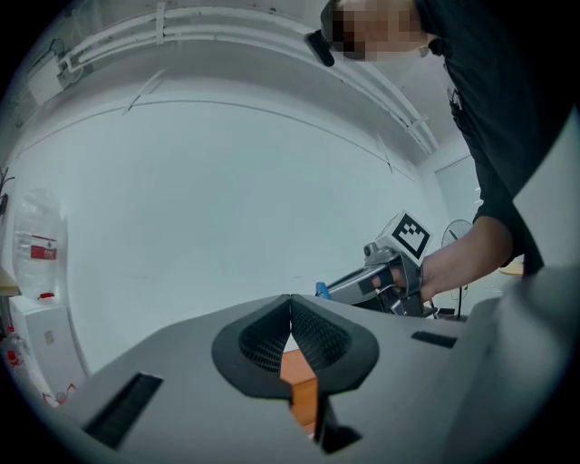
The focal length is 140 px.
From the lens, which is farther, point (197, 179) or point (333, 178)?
point (333, 178)

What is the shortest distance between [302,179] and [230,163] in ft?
1.28

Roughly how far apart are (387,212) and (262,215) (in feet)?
3.46

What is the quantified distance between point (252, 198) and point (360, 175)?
86.7 cm

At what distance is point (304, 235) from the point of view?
2.212 ft

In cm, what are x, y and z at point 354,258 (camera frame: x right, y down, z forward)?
(38.9, 16.9, 76.9)

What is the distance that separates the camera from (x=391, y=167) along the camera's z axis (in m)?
1.29

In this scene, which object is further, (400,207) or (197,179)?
(400,207)

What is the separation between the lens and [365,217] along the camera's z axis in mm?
886

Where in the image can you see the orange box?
(303,390)

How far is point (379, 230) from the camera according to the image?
3.033ft

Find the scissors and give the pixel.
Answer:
(321, 289)

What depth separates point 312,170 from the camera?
78.6 cm

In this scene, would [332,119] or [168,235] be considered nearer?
[168,235]

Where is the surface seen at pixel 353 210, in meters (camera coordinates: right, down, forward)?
(0.422, -0.133, 0.852)

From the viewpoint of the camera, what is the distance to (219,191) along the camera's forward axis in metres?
0.56

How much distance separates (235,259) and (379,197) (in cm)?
116.9

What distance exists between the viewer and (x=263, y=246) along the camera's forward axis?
58.9cm

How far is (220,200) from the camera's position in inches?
21.97
